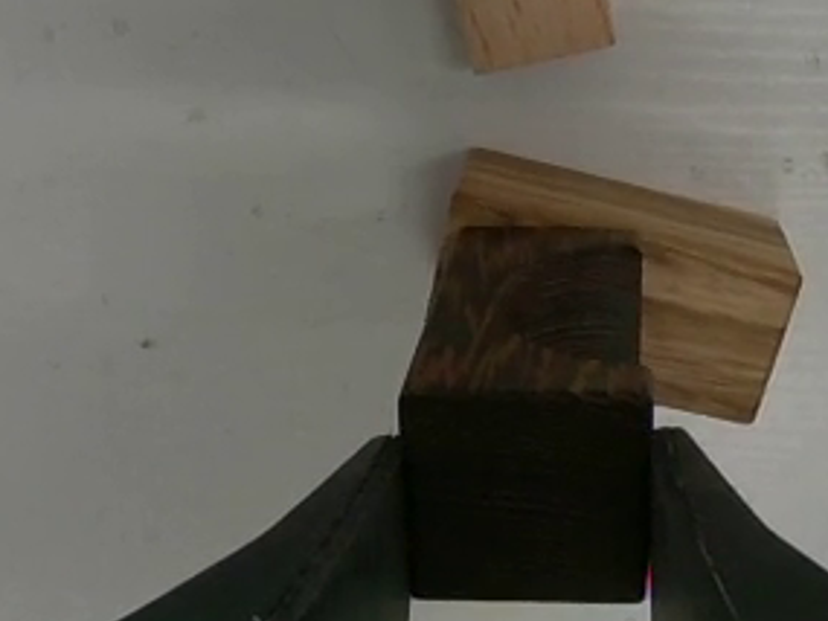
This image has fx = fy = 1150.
Input: Nudging the light-tan block located at 698,300 so it sits further from the image's vertical centre line means moving it which way, left or right?
Output: right
Input: Horizontally in the camera view, the space between the dark brown wooden block located at 527,430 and the light-tan block located at 698,300 lies on which side of the light-tan block located at 698,300, right or left?
Output: left
